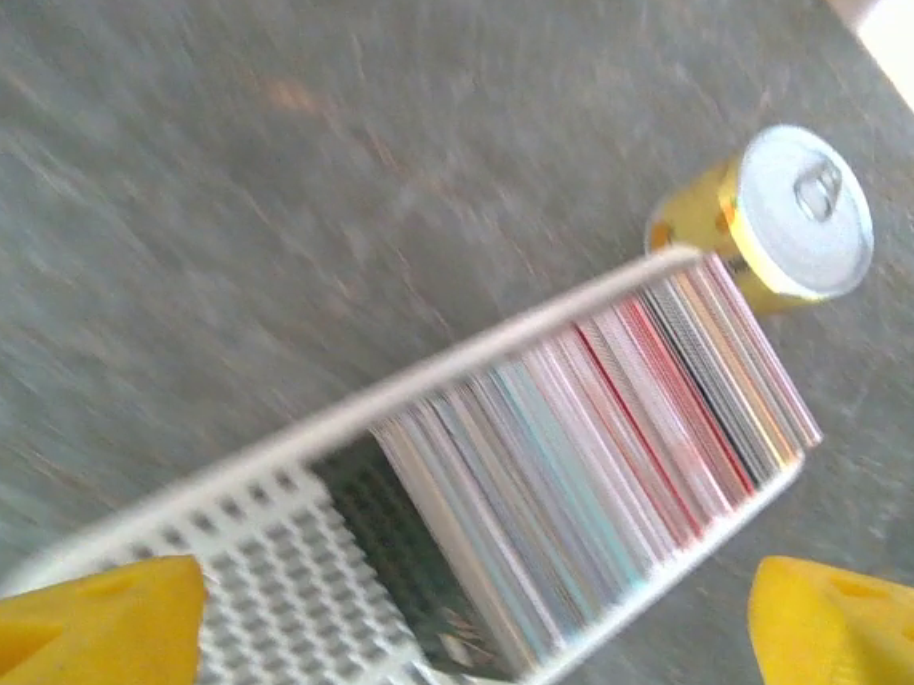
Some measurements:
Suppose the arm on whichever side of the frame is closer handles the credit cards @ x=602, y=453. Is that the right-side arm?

yes

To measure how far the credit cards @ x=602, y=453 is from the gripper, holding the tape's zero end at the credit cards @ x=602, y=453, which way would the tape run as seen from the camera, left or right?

left

